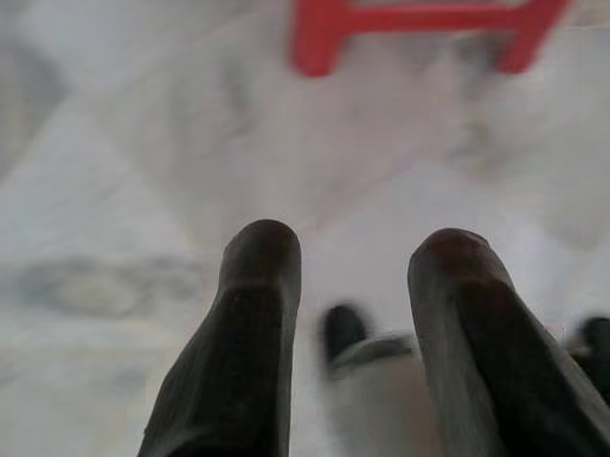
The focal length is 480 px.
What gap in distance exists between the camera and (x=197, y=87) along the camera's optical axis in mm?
678

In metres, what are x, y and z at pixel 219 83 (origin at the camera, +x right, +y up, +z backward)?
(-0.119, 0.203, -0.676)

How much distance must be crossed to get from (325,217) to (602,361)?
0.381m

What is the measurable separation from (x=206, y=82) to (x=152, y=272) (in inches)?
10.78

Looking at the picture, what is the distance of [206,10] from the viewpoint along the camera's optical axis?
28.91 inches

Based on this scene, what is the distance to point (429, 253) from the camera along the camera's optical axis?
3.85 inches

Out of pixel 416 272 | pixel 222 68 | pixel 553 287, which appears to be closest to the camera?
pixel 416 272

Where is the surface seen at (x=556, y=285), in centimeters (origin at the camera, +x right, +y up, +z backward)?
(32.4, -7.4, -61.0)

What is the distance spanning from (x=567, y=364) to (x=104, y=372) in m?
0.649

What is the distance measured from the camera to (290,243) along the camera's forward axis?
9.5 centimetres

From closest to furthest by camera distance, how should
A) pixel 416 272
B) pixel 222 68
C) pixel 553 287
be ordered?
pixel 416 272 → pixel 553 287 → pixel 222 68

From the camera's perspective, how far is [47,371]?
24.66 inches

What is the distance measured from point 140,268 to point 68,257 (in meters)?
0.098

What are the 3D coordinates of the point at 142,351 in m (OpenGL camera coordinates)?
(-0.209, -0.157, -0.623)

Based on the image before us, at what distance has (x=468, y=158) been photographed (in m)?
0.637

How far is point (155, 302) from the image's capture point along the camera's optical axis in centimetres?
62.9

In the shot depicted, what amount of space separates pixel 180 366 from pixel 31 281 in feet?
2.204

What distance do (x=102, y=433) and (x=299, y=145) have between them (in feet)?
1.476

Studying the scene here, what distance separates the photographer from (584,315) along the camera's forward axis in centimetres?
60.4

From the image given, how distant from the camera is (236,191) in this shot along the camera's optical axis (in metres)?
0.640

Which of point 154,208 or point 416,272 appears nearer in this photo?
point 416,272

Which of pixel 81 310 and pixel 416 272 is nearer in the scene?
pixel 416 272
